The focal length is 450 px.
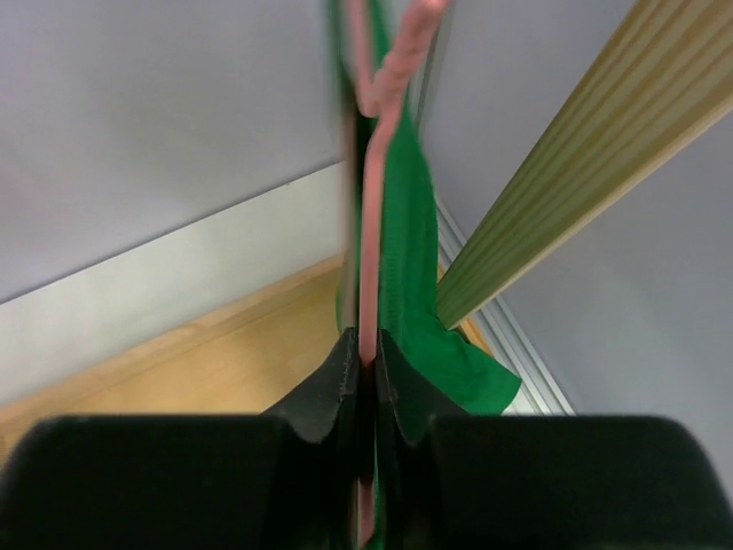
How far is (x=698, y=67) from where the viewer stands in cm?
14.1

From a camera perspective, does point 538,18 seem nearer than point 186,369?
Yes

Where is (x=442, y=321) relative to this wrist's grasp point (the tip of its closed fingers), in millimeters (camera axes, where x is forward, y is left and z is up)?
(363, -83, -28)

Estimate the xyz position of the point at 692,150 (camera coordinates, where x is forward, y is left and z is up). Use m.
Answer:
(0.286, -0.207, 0.083)

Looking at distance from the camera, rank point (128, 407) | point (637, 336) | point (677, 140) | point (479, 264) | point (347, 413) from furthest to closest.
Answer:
1. point (128, 407)
2. point (637, 336)
3. point (479, 264)
4. point (677, 140)
5. point (347, 413)

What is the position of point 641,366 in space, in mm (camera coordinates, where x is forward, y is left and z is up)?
(420, -256, -81)

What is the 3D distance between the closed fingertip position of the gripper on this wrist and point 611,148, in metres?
0.132

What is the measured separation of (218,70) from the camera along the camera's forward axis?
0.416m

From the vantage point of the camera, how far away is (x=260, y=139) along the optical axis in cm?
52.9

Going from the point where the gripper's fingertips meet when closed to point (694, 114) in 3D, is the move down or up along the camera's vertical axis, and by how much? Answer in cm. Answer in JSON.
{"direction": "up", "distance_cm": 7.5}

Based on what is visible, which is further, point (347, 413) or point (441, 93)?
point (441, 93)

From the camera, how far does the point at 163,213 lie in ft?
1.850

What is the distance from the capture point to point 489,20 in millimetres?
412

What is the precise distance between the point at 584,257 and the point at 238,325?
393mm

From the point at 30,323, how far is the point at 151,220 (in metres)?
0.197

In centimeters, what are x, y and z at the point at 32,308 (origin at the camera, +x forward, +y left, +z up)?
(56.1, 42.8, -3.7)

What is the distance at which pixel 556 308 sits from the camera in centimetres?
50.7

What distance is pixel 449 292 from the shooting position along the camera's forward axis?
45.1 centimetres

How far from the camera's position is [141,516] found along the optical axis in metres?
0.029

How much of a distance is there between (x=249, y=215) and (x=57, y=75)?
0.944 ft

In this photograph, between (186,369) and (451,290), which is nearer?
(451,290)

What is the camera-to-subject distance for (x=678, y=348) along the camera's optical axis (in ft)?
1.214

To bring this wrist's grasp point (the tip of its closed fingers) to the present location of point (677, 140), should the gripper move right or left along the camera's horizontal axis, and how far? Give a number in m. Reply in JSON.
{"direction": "right", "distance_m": 0.112}

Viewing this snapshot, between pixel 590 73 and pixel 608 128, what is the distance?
0.023 meters

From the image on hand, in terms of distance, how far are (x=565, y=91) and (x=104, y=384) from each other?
558 mm

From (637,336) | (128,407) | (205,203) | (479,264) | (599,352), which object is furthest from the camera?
(205,203)

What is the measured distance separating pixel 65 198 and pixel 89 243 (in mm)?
97
